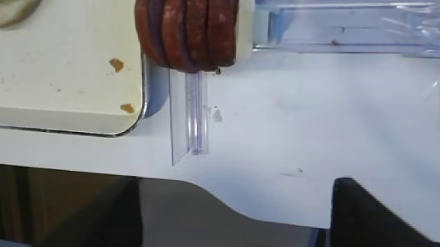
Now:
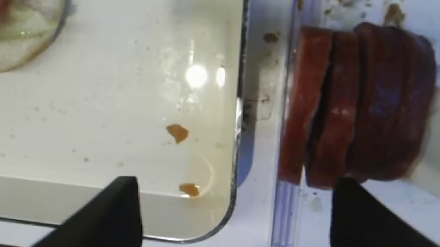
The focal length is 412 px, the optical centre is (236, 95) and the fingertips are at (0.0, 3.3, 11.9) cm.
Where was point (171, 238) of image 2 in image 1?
[106, 133]
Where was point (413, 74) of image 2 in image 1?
out of view
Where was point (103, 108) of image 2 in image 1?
[69, 51]
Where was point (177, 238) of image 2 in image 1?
[110, 133]
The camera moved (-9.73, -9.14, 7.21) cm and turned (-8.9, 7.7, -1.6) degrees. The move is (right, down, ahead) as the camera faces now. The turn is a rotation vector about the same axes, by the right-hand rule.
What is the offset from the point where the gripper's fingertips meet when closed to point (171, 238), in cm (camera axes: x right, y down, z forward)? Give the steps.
Match in image 1: (106, 133)
Lens distortion: small
Without the rotation = (106, 133) rotated by (8.9, -7.7, 1.6) degrees = (42, 64)
Parallax in y = 64 - 238 = -174 px
Pixels from centre = 64 - 95 = -31 px
Depth = (focal length * move down - pixels from centre * move ahead) / parallax = (412 * (-9.14) - (-31) * 7.21) / (-174) = (-3765.68 - (-223.51)) / (-174) = -3542.17 / (-174) = 20.4 cm
Right of the camera = (x - centre x) * depth / focal length = (171 - 236) * 20.4 / 412 = -3.2 cm
Down from the camera = (y - centre y) * depth / focal length = (238 - 95) * 20.4 / 412 = 7.1 cm
From the fingertips = (right, down, depth) - fingertips = (-3.2, 7.1, 20.4) - (0.0, 3.3, 11.9) = (-3.2, 3.8, 8.5) cm
Would closing now pinch that exact spot? no
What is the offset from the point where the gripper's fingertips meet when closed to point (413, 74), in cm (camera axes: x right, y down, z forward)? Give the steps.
Match in image 1: out of view, so can't triangulate
Estimated depth ≈ 14.0 cm
Right of the camera = (x - centre x) * depth / focal length = (413 - 236) * 14.0 / 412 = 6.0 cm
Down from the camera = (y - centre y) * depth / focal length = (74 - 95) * 14.0 / 412 = -0.7 cm
From the fingertips = (right, down, depth) - fingertips = (6.0, -0.7, 14.0) - (0.0, 3.3, 11.9) = (6.0, -4.0, 2.1) cm
Would closing now pinch that exact spot? no
